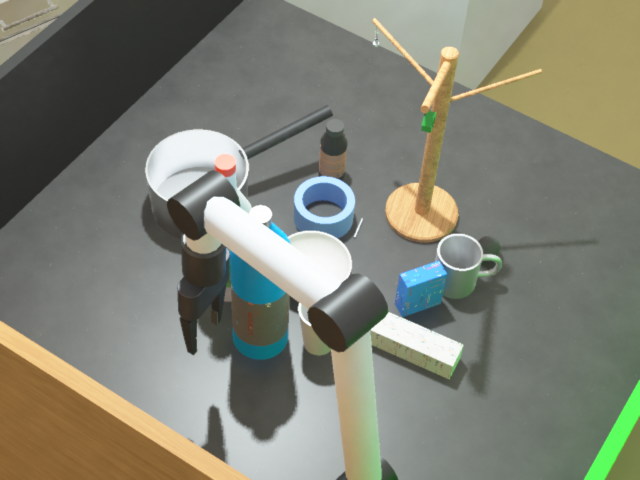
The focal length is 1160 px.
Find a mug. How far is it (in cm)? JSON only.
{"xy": [463, 257], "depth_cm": 191.4}
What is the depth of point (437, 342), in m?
1.79
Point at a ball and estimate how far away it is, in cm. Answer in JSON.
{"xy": [490, 245], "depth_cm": 191.4}
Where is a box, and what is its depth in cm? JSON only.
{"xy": [420, 288], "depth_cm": 181.7}
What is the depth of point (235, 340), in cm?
180.5
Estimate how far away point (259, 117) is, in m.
2.12
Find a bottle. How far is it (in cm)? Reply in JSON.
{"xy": [333, 151], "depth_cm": 195.9}
